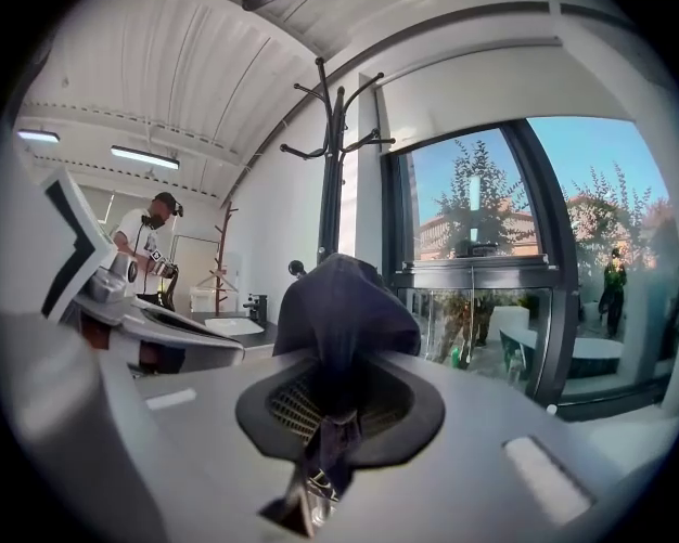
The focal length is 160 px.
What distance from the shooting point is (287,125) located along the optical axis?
142.5 cm

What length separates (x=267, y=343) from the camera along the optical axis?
65.4 cm

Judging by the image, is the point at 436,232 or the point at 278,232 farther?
the point at 278,232

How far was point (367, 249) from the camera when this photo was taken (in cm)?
66.8

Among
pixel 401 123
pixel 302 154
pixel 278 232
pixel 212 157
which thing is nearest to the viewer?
pixel 302 154

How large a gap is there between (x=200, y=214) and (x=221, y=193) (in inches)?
26.74

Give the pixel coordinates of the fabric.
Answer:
(341, 308)

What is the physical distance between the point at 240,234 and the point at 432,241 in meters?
1.96

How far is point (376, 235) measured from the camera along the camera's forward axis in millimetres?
732

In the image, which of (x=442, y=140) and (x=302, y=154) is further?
(x=442, y=140)

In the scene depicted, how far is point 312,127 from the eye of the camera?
1.01 meters

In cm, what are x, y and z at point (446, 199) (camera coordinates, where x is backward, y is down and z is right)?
(-65.7, -34.1, 50.8)

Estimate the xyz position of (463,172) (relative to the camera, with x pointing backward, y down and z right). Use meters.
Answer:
(-0.599, -0.477, 0.598)

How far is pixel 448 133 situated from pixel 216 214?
170.98 inches

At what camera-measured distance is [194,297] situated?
6.101 feet

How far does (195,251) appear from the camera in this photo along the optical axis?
112.45 inches

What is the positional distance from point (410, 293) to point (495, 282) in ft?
1.38

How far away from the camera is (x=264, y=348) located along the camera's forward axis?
2.030ft
